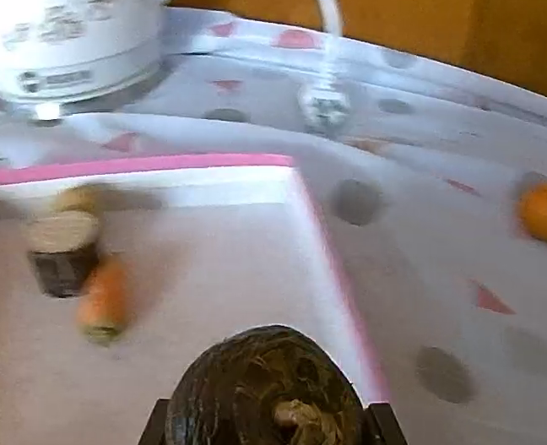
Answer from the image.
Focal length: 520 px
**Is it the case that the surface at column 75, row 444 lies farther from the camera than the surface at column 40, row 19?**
no

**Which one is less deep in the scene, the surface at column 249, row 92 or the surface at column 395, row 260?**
surface at column 395, row 260

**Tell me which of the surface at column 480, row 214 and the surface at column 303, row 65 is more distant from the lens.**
surface at column 303, row 65

